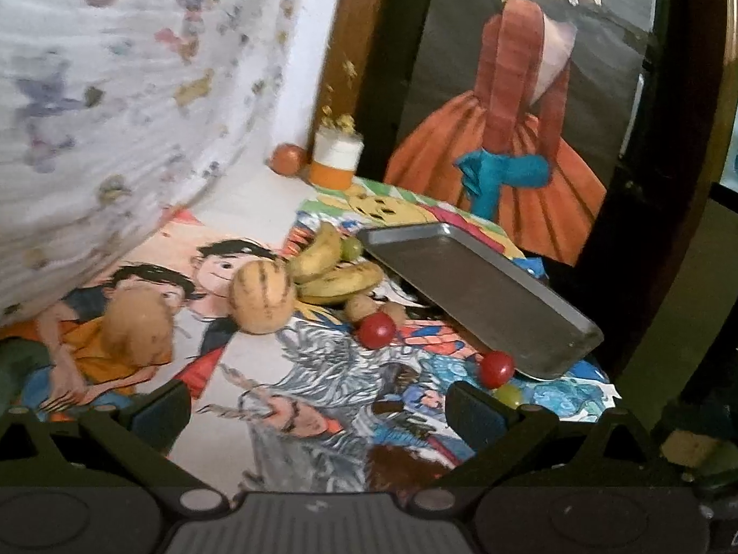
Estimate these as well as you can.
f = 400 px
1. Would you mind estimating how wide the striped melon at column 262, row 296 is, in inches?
1.9 in
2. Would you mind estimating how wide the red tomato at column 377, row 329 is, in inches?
1.2 in
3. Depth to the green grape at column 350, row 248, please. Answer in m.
0.436 m
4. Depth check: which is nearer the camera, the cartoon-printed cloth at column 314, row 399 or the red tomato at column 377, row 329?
the cartoon-printed cloth
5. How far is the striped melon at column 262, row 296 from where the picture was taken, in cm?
26.7 cm
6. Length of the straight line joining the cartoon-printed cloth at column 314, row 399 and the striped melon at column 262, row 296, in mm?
76 mm
